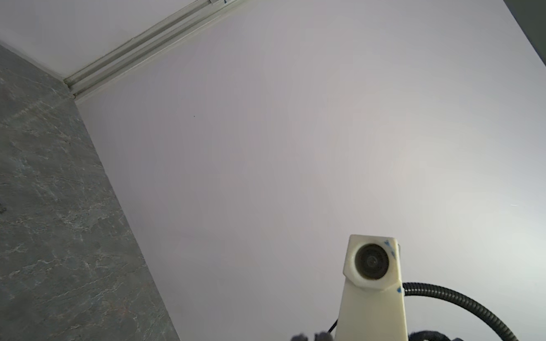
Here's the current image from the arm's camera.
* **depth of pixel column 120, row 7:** 61 centimeters.
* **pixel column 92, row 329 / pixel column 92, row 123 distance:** 45 centimeters.
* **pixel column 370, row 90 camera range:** 62 centimeters.
